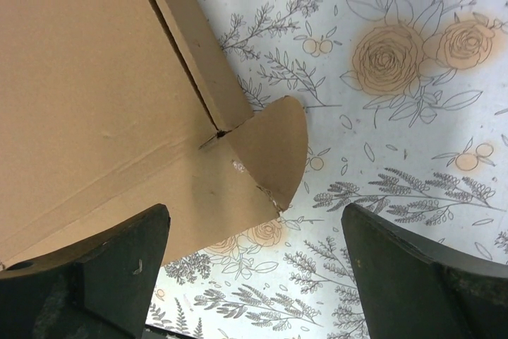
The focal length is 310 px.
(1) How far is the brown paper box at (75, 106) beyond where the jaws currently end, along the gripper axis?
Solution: 72 mm
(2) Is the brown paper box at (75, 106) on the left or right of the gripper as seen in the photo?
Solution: left
